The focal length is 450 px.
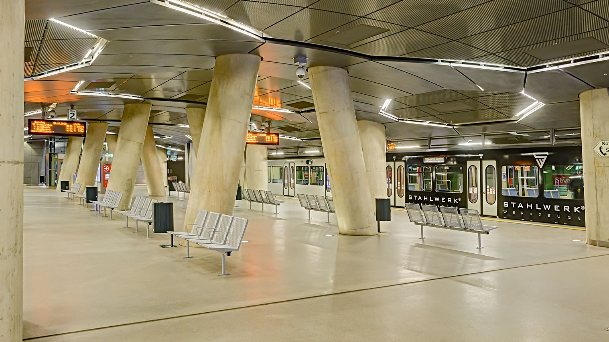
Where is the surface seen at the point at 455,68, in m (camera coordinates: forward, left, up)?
(10.24, -3.43, 2.32)

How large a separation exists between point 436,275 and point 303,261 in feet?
7.95

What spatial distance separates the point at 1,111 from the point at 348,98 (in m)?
9.35

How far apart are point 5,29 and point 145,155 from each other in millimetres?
25930

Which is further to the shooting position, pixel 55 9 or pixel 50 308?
pixel 55 9

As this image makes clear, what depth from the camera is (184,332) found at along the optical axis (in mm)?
4442

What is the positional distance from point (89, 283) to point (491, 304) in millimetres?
5405

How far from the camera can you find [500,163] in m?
18.4

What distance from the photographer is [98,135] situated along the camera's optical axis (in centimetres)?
2554

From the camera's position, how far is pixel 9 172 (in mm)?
3501

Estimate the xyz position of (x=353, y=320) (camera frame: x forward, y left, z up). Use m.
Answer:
(4.85, -0.53, -1.60)

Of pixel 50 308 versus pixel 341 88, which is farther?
pixel 341 88

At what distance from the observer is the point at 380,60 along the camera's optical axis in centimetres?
1019

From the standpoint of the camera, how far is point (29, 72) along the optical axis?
1214 centimetres

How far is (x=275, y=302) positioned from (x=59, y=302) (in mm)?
2568

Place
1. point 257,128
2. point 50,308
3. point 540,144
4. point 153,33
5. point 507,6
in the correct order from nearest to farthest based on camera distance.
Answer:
1. point 50,308
2. point 507,6
3. point 153,33
4. point 540,144
5. point 257,128

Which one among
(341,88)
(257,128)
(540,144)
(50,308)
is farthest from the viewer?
(257,128)

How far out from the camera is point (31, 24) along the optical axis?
8167 millimetres

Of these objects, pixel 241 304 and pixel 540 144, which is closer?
pixel 241 304

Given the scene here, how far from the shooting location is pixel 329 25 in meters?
8.10

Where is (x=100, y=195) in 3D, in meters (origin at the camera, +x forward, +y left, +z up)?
(22.37, 10.03, -1.19)

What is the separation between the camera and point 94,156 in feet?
84.2

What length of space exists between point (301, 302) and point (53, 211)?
1554 cm
